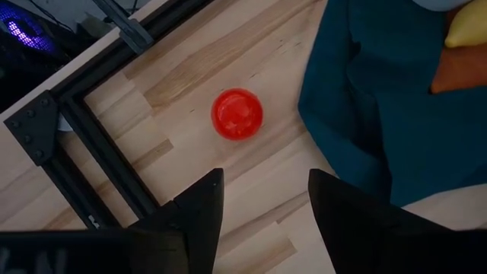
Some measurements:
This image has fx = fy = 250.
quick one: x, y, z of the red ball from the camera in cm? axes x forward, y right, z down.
24.7, -0.8, -2.6

